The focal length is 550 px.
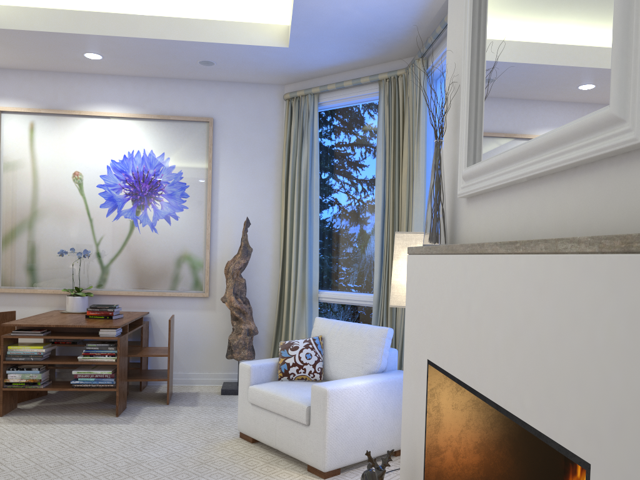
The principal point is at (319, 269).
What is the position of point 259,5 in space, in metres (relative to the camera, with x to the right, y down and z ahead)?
(-0.41, -1.79, 3.75)

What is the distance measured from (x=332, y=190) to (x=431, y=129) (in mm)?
1006

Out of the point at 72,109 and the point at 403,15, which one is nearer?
the point at 403,15

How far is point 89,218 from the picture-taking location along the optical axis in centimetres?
445

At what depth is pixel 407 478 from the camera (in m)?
1.91

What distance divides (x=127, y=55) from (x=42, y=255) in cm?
171

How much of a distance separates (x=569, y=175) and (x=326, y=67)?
3.30 meters

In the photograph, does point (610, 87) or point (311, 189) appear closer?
point (610, 87)

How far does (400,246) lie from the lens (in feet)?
7.65

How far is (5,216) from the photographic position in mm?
4385

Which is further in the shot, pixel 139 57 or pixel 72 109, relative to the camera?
pixel 72 109

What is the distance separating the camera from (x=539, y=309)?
1027 millimetres

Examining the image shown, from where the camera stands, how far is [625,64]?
91cm

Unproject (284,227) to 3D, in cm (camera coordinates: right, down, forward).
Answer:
(-29, -34, 449)

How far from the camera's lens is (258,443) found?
10.5 feet

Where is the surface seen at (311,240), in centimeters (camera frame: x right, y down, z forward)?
(-7, -23, 435)

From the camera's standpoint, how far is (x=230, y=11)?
3.78m

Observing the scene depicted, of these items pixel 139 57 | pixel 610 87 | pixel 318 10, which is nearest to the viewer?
pixel 610 87

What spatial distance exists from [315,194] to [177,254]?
124 centimetres

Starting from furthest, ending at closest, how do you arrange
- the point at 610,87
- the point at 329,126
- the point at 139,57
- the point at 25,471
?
the point at 329,126, the point at 139,57, the point at 25,471, the point at 610,87

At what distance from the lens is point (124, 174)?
176 inches

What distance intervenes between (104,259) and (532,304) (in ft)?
13.2

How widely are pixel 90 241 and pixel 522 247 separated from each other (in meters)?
4.04
